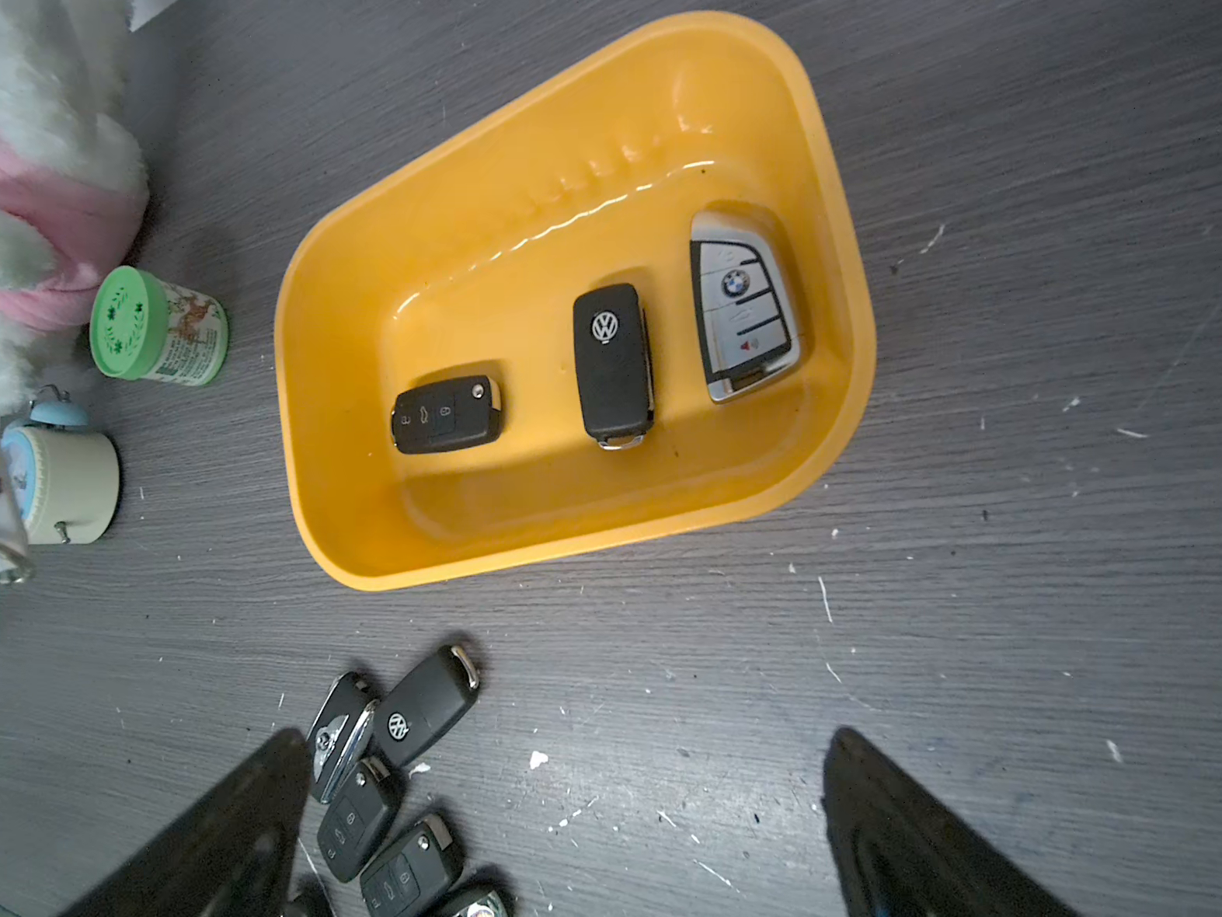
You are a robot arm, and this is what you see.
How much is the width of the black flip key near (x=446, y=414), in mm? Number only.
34

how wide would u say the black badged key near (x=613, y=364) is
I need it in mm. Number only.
34

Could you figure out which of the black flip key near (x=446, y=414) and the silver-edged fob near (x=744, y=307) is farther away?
black flip key

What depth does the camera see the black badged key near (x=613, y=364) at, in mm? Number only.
231

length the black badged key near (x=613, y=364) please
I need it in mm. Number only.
66

